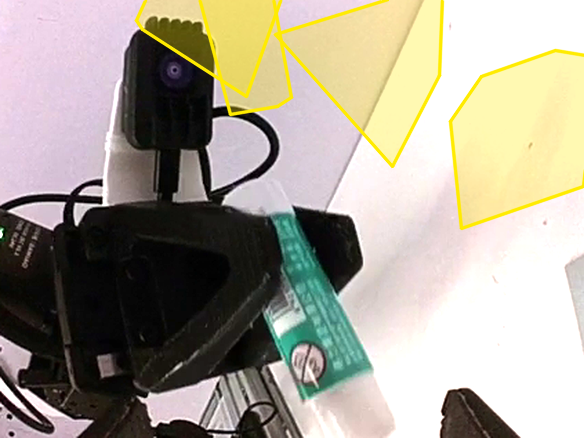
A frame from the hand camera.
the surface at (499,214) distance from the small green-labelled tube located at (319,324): 31.8 cm
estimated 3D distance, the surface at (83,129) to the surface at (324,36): 32.6 cm
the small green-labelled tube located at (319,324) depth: 11.2 cm
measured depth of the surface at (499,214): 37.9 cm
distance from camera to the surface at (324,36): 58.1 cm
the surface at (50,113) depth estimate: 51.0 cm
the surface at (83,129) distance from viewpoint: 52.9 cm
